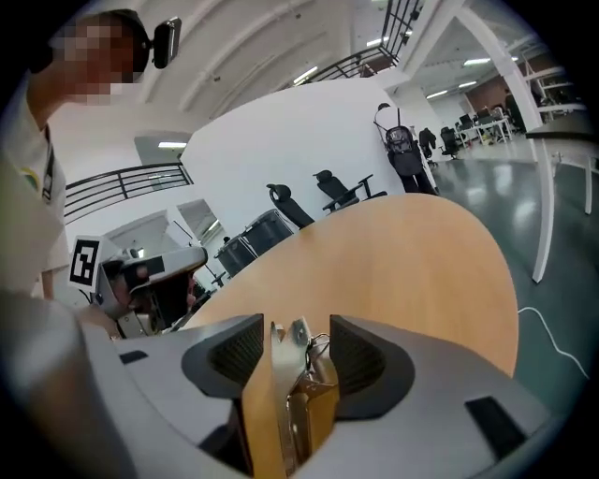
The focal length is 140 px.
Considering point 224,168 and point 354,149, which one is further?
point 224,168

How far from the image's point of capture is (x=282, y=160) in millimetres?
2173

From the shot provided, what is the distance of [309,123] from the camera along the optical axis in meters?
1.828

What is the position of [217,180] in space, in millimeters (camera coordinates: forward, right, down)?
(2626, -1661, -1351)

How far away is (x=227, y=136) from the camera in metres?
2.201

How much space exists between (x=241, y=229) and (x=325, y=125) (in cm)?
249.3

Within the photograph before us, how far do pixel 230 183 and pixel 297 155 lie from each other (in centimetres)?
143.9

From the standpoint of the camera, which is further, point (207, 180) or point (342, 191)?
point (207, 180)

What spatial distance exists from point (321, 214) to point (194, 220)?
4218 millimetres

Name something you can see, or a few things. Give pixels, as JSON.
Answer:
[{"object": "clip", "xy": [304, 384]}]

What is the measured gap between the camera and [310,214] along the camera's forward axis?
241.1 centimetres

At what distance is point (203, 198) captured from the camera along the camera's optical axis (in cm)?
291.9

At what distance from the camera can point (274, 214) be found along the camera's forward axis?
208.0cm

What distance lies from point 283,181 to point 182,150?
5.361 meters

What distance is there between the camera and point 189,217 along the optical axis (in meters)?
3.608

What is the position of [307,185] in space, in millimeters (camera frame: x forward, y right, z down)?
(2234, 183, -961)

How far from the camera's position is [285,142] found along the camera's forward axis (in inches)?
80.23

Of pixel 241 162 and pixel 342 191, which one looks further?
pixel 241 162
